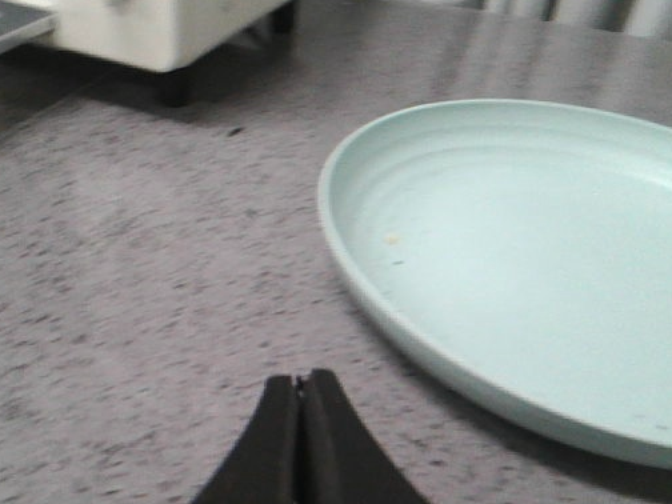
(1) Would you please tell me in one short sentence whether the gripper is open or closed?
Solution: The gripper looks closed, with its two dark fingertips together.
(2) How far apart are the pale green plate at 544,260 and the spot at 439,451 in real space, point to point? Answer in m. Round it. Leave out the unit.
Solution: 0.10
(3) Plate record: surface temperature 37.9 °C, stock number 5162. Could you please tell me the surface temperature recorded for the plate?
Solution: 37.9 °C
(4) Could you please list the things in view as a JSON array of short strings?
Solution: ["pale green plate", "speckled grey surface", "white object with dark feet", "dark gripper fingers"]
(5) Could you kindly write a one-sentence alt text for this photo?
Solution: A gripper's view of a round, pale dish on a speckled countertop.
